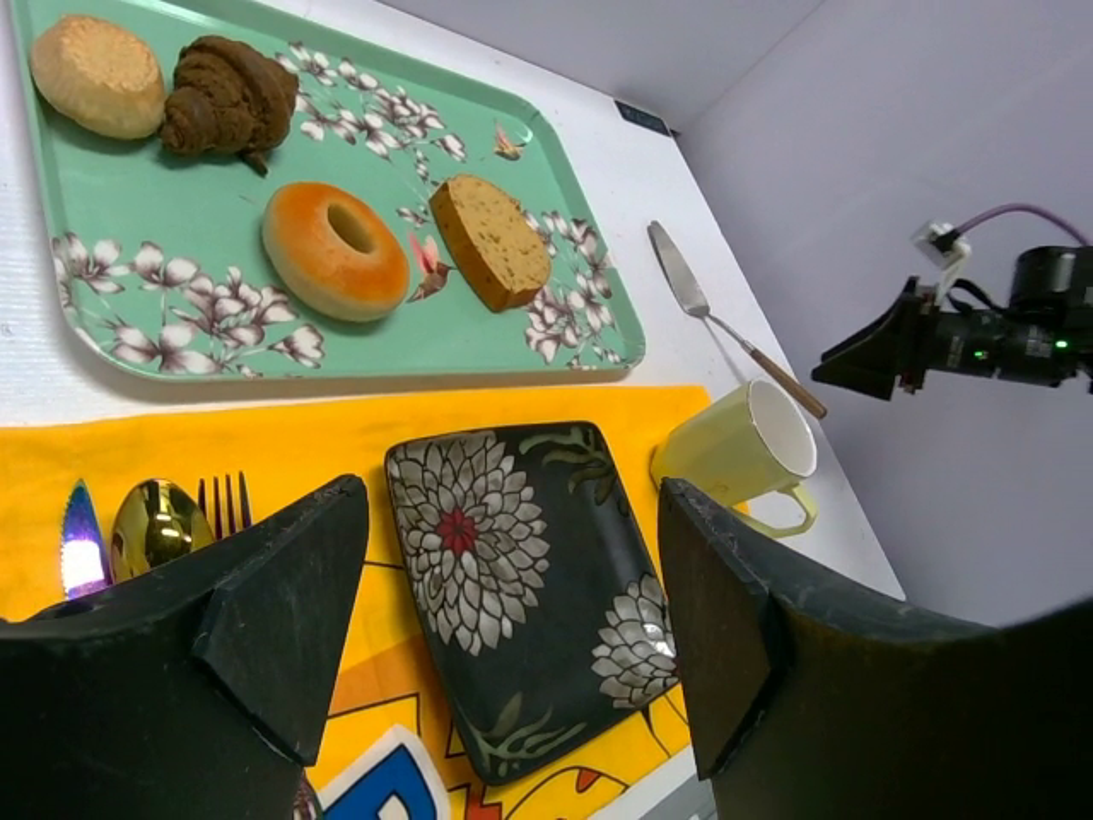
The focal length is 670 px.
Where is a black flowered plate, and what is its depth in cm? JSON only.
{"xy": [530, 568], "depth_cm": 42.7}
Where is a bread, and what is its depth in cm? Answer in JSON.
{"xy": [502, 257], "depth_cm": 51.8}
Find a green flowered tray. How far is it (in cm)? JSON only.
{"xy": [168, 286], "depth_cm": 36.3}
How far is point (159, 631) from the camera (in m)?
0.07
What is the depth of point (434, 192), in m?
0.54
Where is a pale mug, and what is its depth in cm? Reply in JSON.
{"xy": [745, 448], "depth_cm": 48.0}
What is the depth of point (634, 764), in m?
0.42
